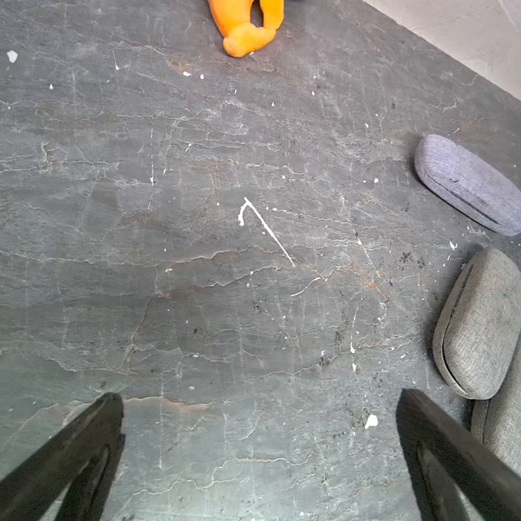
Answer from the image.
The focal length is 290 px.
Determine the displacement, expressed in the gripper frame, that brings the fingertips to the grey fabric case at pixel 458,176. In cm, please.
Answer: right 21.2, up 1.2 and forward 25.0
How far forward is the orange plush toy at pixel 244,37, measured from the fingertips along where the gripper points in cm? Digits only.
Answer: 28.3
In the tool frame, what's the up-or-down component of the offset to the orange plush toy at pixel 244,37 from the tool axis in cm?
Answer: up 13.3
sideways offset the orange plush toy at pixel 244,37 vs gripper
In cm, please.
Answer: left 1.7
